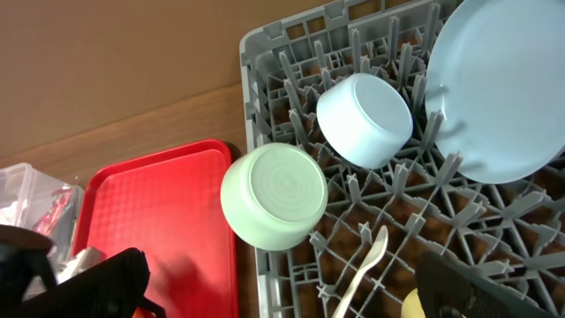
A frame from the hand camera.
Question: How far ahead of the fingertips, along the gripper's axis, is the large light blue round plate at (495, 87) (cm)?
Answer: 23

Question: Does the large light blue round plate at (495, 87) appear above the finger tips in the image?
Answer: yes

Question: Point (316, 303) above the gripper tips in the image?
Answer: no

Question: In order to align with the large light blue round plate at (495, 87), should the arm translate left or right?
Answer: right

